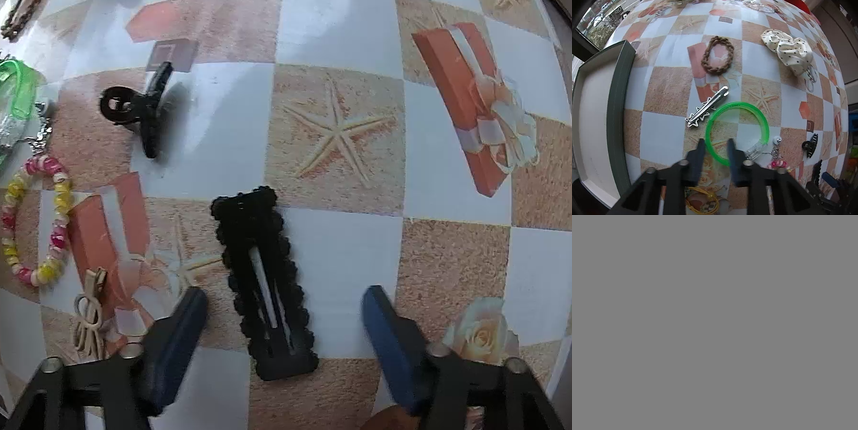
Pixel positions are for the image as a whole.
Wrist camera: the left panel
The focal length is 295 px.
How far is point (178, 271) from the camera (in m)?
0.12
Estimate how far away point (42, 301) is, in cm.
12.4
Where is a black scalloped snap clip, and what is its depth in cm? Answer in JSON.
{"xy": [266, 274], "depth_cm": 11.8}
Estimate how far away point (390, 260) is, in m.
0.12
